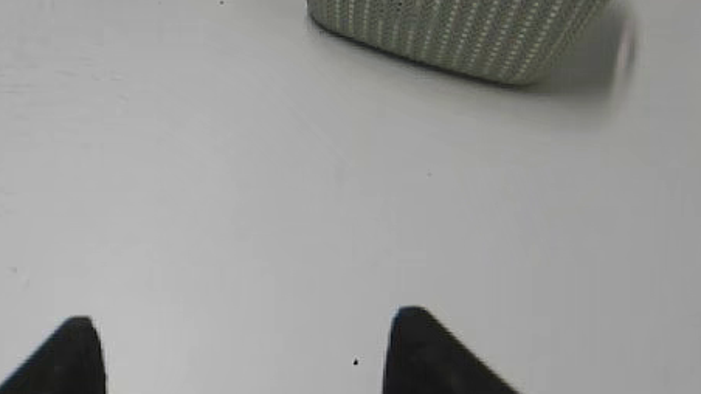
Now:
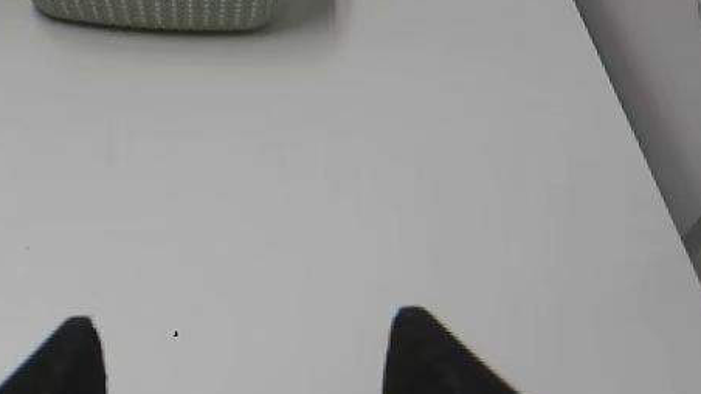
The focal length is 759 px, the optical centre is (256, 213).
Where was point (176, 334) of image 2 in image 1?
[355, 362]
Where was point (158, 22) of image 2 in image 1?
[422, 55]
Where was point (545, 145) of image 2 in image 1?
out of view
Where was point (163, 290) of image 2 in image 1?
[355, 317]
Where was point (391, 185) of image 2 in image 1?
[623, 287]
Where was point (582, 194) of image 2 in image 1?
out of view
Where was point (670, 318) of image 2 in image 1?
out of view
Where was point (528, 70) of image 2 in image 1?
out of view
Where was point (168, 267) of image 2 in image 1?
[365, 296]
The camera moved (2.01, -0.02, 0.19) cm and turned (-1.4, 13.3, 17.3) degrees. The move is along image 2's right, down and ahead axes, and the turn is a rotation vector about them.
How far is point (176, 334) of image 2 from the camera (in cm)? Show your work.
Match in image 1: (355, 362)
Lens distortion: small
Without the rotation = (355, 362) rotated by (1.4, -13.3, -17.3) degrees = (217, 332)
Disparity in x = 217 - 176 = 41 px
Pixels from centre = 217 - 256 = -39 px
Depth = (focal length × move right - pixels from centre × move ahead) / disparity = (759 × 2.01 - (-39) × 0.19) / 41 = (1525.59 - (-7.41)) / 41 = 1533 / 41 = 37.4 cm
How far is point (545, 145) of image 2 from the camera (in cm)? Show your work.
Match in image 1: out of view, so can't triangulate
Depth by eye ≈ 45.9 cm
